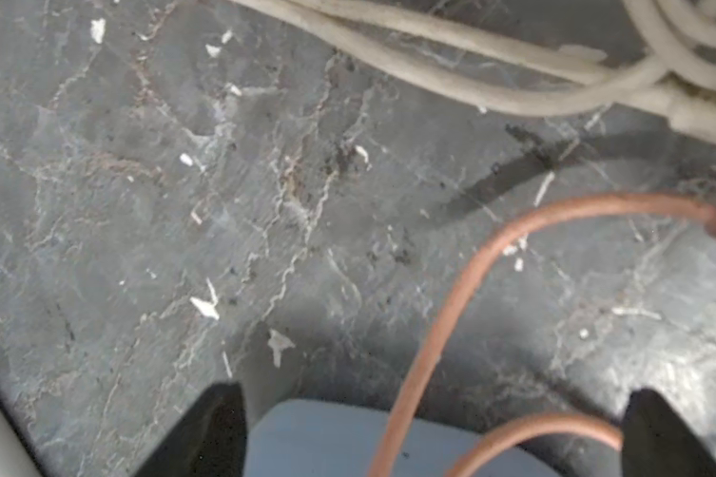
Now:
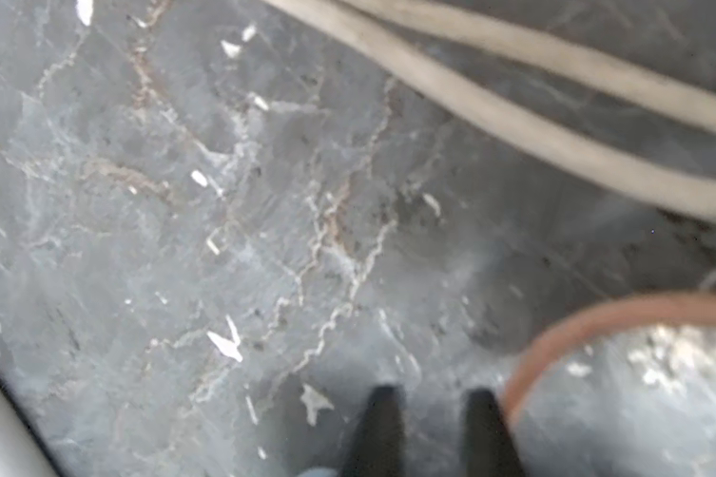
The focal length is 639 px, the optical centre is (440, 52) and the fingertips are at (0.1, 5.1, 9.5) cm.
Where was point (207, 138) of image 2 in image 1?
[193, 124]
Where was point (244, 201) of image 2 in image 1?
[222, 173]
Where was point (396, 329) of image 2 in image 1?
[341, 263]
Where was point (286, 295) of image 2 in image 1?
[255, 250]
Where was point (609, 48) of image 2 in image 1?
[468, 22]
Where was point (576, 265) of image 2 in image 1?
[462, 184]
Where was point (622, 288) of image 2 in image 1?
[492, 195]
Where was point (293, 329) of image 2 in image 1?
[261, 279]
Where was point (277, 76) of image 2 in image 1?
[247, 67]
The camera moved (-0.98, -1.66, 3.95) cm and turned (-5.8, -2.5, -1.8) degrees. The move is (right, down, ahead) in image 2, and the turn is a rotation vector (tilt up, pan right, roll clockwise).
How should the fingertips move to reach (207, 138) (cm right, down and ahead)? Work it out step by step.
Same point in image 1: (193, 124)
Lens distortion: small
Without the rotation = (193, 124) rotated by (5.8, 2.5, 1.8) degrees = (225, 51)
Disparity in y = 51 − 138 = -87 px
Pixels from centre = 51 − 52 = -1 px
Depth = (focal length × move down − pixels from centre × move ahead) ÷ disparity = (639 × (-1.66) − (-1) × 3.95) ÷ (-87) = (-1060.74 − (-3.95)) ÷ (-87) = -1056.79 ÷ (-87) = 12.1 cm
Right of the camera = (x − centre x) × depth ÷ focal length = (207 − 440) × 12.1 ÷ 639 = -4.4 cm
Down from the camera = (y − centre y) × depth ÷ focal length = (138 − 52) × 12.1 ÷ 639 = 1.6 cm
Offset = (right, down, depth) − fingertips = (-4.4, 1.6, 12.1) − (0.1, 5.1, 9.5) = (-4.5, -3.5, 2.6) cm
Would the fingertips close on that exact spot? no
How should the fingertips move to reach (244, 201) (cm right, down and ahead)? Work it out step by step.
Same point in image 1: (222, 173)
Lens distortion: small
Without the rotation = (222, 173) rotated by (5.8, 2.5, 1.8) degrees = (253, 100)
Disparity in y = 100 − 201 = -101 px
Pixels from centre = 100 − 52 = 48 px
Depth = (focal length × move down − pixels from centre × move ahead) ÷ disparity = (639 × (-1.66) − 48 × 3.95) ÷ (-101) = (-1060.74 − 189.6) ÷ (-101) = -1250.34 ÷ (-101) = 12.4 cm
Right of the camera ≈ -3.8 cm
Down from the camera ≈ 2.7 cm
Offset = (right, down, depth) − fingertips = (-3.8, 2.7, 12.4) − (0.1, 5.1, 9.5) = (-3.9, -2.4, 2.9) cm
Would the fingertips close on that exact spot? no
